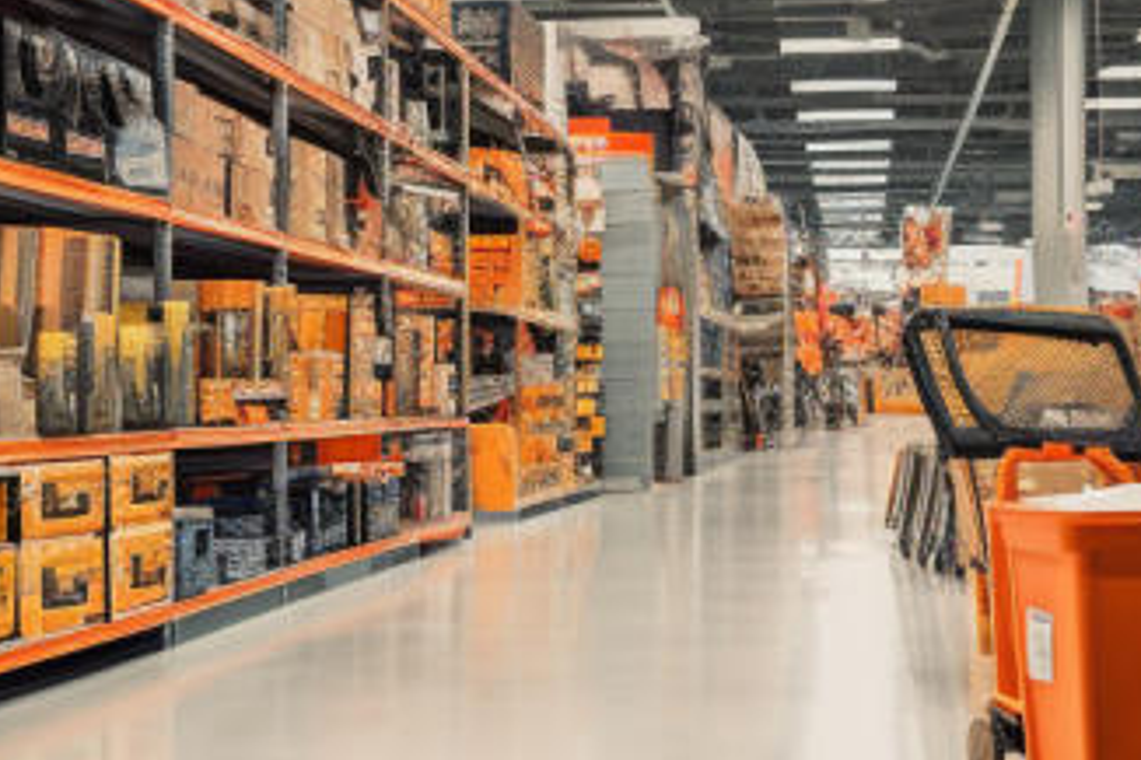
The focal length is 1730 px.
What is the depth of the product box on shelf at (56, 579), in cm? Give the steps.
Opposite edges: (60, 536), (60, 633)
Real size ≈ 26.5 cm
Size in the image = 633 − 536 = 97 px
Depth = focal length × real size ÷ size in the image = 1730 × 26.5 ÷ 97 = 472.6 cm
